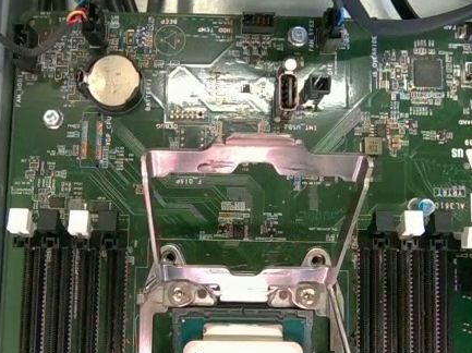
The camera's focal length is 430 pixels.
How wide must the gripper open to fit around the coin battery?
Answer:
2.3 centimeters.
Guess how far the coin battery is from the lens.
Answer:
16.2 centimeters.
